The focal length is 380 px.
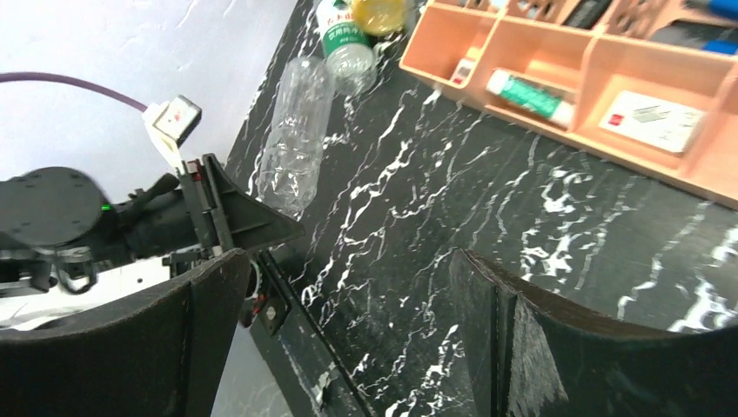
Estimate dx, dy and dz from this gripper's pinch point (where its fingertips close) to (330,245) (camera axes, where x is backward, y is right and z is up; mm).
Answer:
(-388, -47, -30)

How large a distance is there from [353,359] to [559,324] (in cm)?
44.6

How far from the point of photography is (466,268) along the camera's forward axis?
0.428 feet

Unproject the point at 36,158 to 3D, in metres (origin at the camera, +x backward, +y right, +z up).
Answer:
(-0.637, -0.569, 0.092)

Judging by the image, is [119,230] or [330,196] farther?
[330,196]

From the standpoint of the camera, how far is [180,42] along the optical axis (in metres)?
0.647

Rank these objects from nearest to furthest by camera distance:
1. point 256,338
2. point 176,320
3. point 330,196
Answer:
point 176,320, point 330,196, point 256,338

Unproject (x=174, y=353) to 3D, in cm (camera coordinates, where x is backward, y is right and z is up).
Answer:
(-9.1, -4.7, -3.4)

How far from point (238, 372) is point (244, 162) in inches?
15.09

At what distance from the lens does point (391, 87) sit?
1.624 feet

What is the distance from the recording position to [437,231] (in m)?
0.423

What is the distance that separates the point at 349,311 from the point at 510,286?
0.416 meters

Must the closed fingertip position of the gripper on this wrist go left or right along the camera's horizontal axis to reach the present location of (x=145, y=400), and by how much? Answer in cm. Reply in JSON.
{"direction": "left", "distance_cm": 3.9}

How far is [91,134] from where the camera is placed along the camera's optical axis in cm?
65.9

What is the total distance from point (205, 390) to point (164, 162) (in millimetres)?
765

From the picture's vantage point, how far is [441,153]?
1.416 ft

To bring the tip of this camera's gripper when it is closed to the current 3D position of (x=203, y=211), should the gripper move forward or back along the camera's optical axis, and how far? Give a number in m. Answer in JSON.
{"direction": "forward", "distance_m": 0.188}

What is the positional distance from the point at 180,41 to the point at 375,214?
47.6 cm

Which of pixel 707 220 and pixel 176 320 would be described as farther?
pixel 707 220

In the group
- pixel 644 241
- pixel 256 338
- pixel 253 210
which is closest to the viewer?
pixel 644 241

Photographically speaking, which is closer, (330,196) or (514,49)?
(514,49)

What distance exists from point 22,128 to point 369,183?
22.59 inches

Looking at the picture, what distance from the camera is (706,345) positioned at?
43 mm

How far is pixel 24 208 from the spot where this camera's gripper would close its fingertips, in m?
0.242

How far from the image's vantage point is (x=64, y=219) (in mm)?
254

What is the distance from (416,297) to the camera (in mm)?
431

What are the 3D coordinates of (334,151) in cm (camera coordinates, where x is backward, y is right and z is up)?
(-55.3, -5.1, 8.9)
